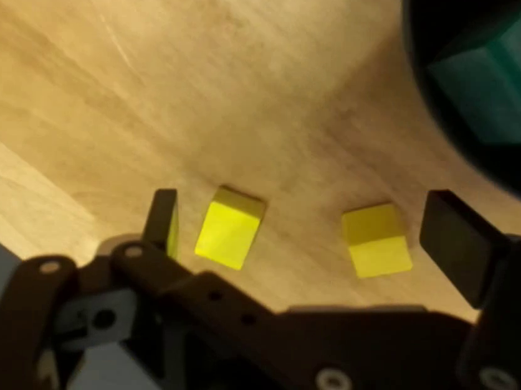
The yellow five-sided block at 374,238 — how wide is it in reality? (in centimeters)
2.7
